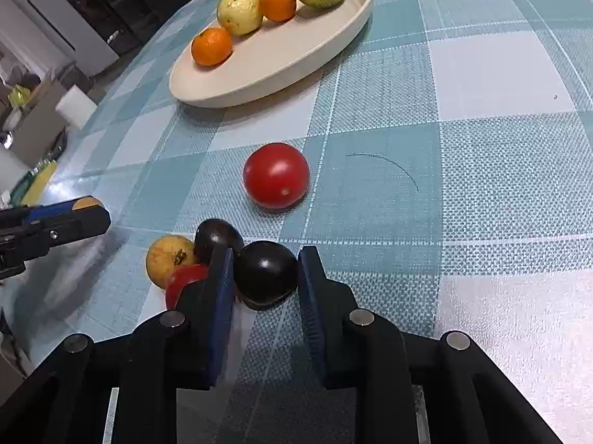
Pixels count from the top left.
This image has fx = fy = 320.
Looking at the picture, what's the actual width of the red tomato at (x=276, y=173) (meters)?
About 0.030 m.
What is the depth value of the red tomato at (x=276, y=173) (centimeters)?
About 13.9 cm.
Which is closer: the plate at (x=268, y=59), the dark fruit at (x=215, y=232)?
The dark fruit.
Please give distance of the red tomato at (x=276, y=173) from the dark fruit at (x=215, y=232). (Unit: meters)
About 0.037 m.
